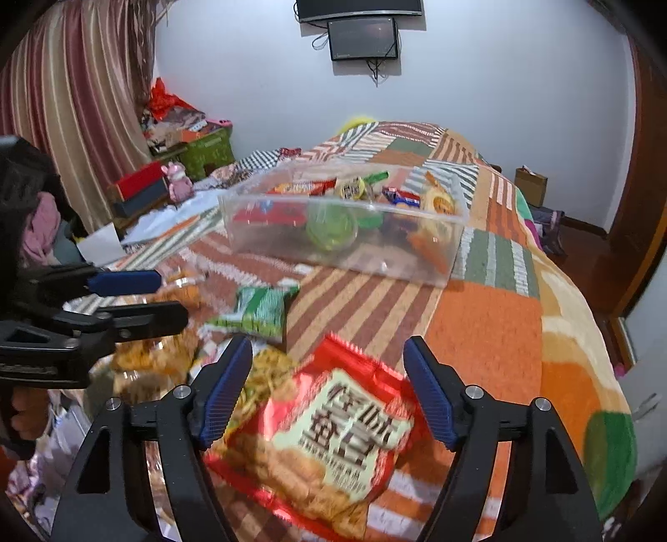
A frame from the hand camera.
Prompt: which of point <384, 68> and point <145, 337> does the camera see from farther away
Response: point <384, 68>

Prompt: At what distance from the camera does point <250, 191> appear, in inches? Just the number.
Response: 12.1

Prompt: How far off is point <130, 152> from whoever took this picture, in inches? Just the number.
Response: 50.0

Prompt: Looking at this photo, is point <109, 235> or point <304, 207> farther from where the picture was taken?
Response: point <109, 235>

